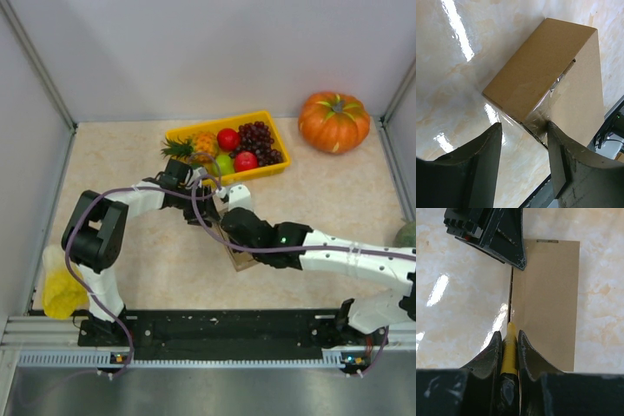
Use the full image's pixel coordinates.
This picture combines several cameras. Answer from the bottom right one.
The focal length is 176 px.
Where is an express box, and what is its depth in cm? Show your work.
Position in the image: (548, 301)
Opposite edges: (512, 302), (576, 306)
Size in pixels = sqrt((576 - 512)^2 + (306 - 302)^2) = 64 px
Actual size ≈ 8.9 cm
Distance from the camera = focal length * actual size / size in pixels = 176 * 8.9 / 64 = 24.5 cm
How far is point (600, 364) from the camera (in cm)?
28.9
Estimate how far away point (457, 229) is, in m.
0.185
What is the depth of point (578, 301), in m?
0.291
